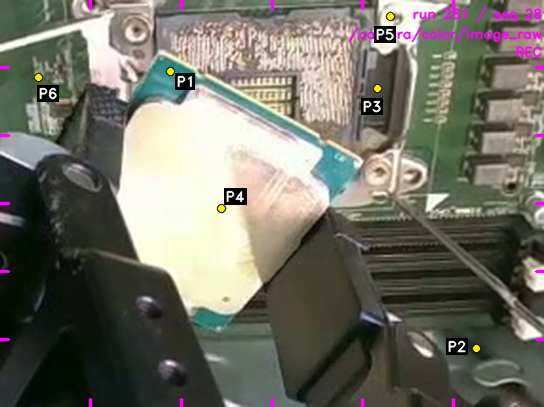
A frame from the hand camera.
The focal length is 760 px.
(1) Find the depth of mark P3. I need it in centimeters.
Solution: 22.4 cm
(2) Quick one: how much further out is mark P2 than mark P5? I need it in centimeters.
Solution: 6.2 cm
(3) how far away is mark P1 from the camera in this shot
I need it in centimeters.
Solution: 13.3 cm
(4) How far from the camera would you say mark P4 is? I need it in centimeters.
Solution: 14.5 cm
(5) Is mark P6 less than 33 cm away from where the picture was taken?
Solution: yes
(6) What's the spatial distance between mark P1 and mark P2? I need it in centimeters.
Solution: 18.0 cm
